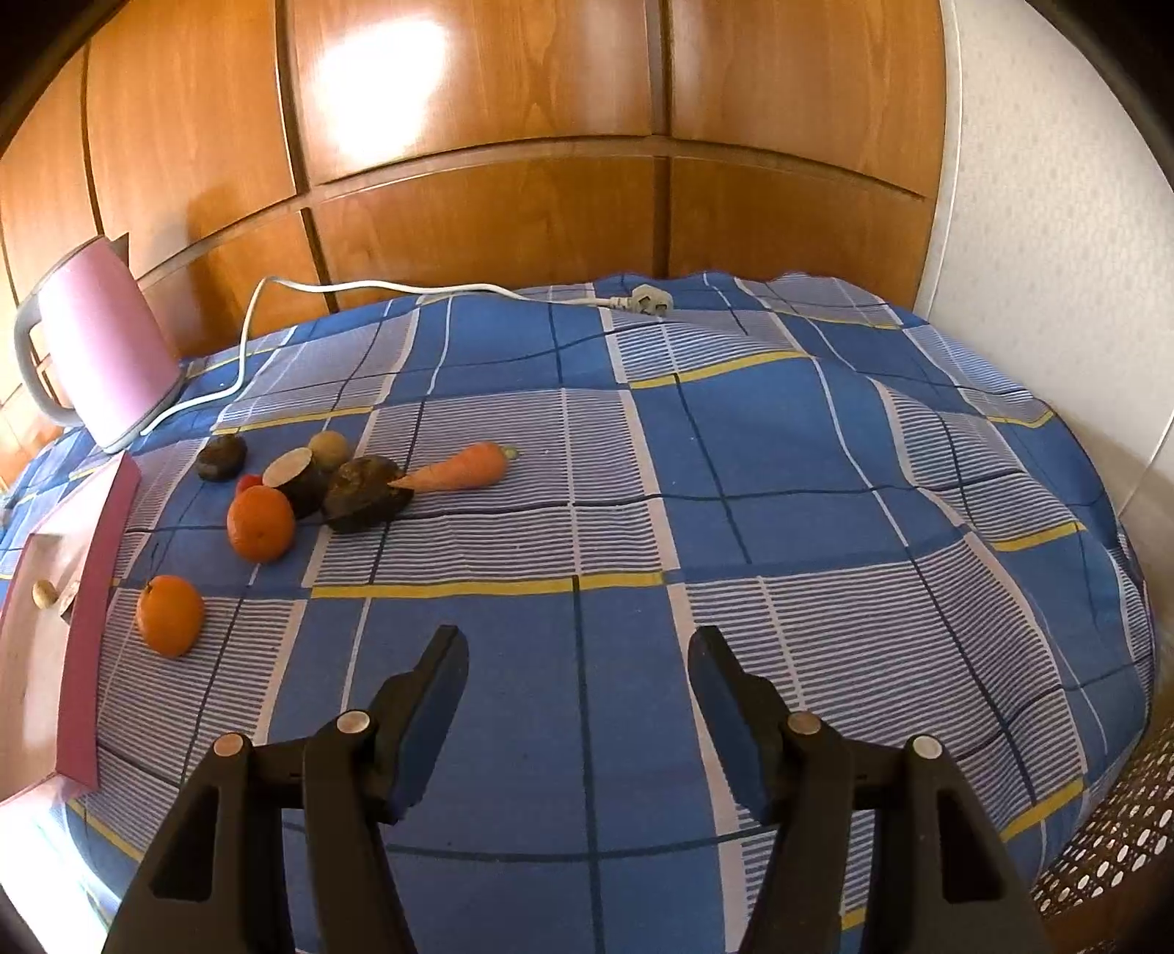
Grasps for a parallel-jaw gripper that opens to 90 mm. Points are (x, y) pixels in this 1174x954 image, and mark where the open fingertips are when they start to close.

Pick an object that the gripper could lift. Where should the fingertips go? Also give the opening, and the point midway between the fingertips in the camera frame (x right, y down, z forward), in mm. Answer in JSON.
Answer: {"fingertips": [[406, 456], [440, 523]], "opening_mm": 67, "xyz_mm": [-83, -14, 232]}

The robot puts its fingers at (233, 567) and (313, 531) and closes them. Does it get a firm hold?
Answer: Yes

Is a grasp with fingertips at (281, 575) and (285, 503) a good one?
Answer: No

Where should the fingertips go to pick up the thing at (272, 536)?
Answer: [[219, 560], [330, 518]]

